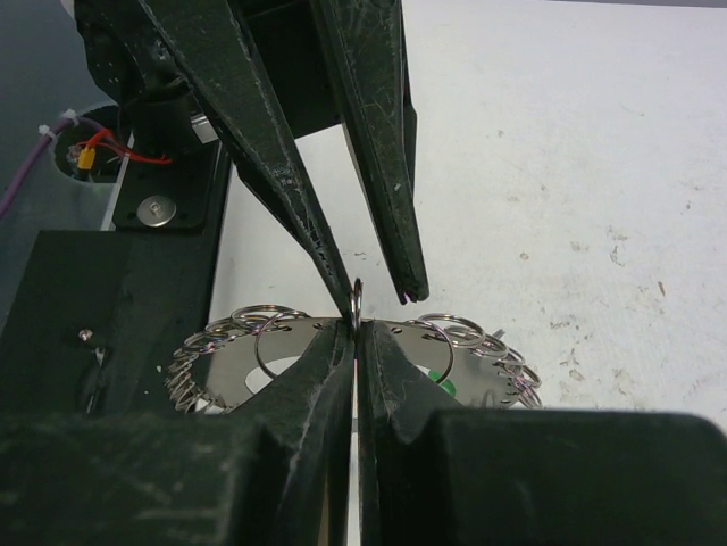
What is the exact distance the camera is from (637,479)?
31mm

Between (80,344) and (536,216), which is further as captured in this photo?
(536,216)

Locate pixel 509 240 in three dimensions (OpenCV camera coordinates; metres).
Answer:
(0.119, -0.026, 0.401)

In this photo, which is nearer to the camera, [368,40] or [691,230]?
[368,40]

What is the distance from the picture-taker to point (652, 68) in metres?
0.527

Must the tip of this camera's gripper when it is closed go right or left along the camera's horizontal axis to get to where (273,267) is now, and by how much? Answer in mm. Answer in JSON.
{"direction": "left", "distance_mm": 66}

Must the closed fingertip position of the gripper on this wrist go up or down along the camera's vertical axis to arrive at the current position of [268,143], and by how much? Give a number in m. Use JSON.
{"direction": "up", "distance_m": 0.050}

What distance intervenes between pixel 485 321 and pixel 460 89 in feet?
0.843

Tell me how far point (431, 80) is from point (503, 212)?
17.4 centimetres

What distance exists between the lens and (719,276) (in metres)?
0.394

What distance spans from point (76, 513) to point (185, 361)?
14.9 cm

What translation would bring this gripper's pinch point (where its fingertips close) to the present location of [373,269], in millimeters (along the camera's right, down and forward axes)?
(10, -21, 231)

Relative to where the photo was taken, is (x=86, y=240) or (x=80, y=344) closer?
(x=80, y=344)

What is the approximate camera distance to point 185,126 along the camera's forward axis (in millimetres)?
389

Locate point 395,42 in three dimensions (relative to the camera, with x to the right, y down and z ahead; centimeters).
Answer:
(0.8, -5.7, 12.1)

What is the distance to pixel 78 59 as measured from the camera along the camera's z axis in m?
0.479

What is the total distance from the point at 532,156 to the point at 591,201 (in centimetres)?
6.7

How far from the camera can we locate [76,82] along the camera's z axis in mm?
463

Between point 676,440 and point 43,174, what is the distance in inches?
18.93

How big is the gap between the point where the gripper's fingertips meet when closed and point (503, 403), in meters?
0.062

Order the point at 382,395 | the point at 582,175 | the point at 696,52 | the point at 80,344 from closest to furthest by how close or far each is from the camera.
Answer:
the point at 382,395 → the point at 80,344 → the point at 582,175 → the point at 696,52

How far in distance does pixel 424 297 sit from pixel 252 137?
6.3 cm

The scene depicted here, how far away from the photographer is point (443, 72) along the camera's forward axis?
50.8cm

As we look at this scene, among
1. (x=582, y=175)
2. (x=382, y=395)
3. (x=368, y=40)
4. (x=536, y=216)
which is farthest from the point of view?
(x=582, y=175)

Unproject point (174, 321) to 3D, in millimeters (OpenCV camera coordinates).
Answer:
(-133, 34, 348)

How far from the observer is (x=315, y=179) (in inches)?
16.68

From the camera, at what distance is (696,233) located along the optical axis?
0.415 m
